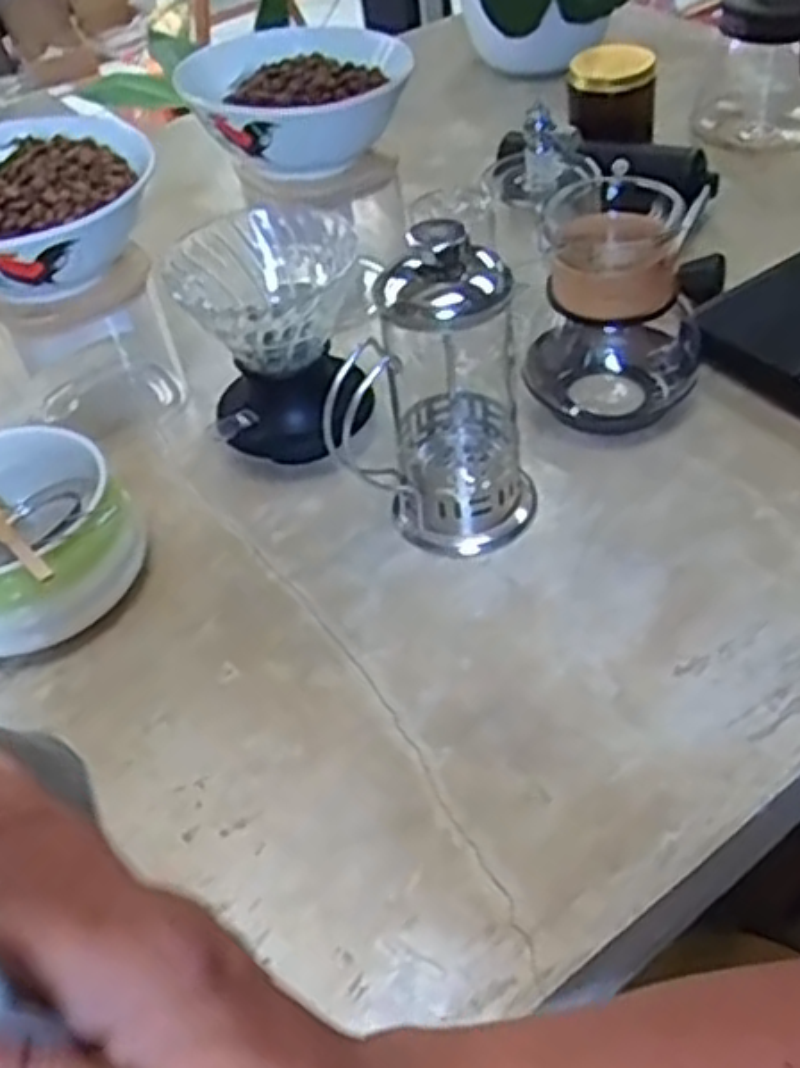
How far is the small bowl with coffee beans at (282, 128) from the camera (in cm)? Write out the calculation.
Endpoints: (172, 77), (410, 77)
Physical size ≈ 15.8 cm
Size in the image = 410 - 172 = 238 px
Focal length ≈ 1050 px
Depth = focal length * physical size / size in the image = 1050 * 15.8 / 238 = 69.7 cm
